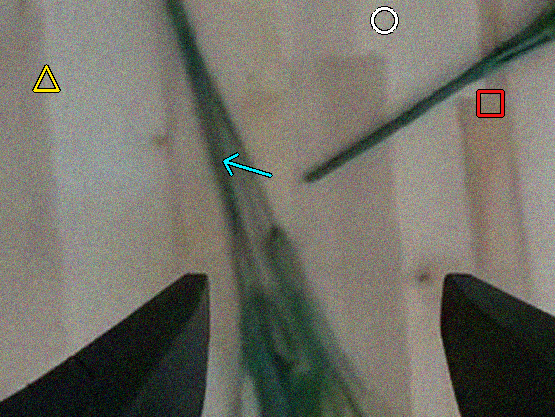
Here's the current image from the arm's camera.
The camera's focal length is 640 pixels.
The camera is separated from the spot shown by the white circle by 26.4cm.
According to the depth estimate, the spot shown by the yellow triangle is 24.4cm from the camera.
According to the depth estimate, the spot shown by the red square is 27.1cm from the camera.
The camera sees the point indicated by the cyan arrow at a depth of 25.3cm.
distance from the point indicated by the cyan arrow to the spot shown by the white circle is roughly 8.8cm
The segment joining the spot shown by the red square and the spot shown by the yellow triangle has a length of 18.0cm.
